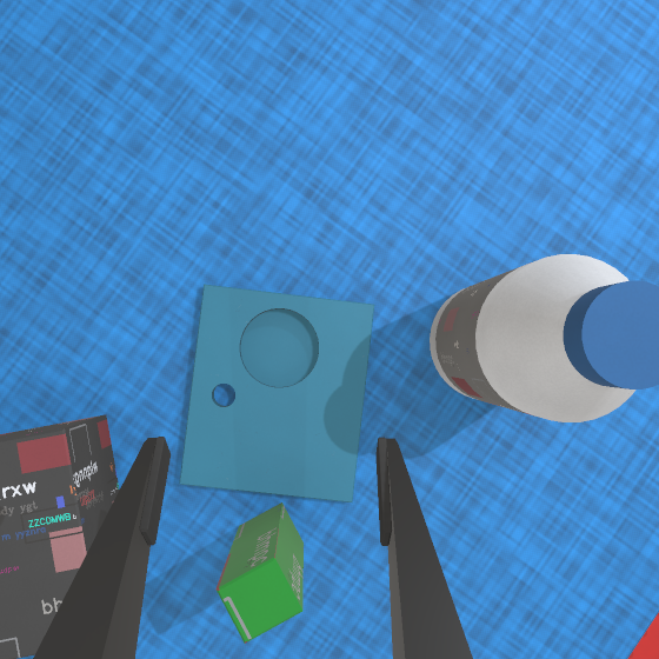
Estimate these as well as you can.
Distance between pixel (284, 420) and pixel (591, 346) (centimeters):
17
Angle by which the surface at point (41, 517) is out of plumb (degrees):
90
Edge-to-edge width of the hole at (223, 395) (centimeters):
1
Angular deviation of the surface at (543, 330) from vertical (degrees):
29
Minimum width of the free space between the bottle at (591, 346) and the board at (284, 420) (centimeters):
3
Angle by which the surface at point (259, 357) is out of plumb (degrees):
90
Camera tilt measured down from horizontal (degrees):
87
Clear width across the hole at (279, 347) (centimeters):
4
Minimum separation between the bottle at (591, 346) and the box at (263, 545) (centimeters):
10
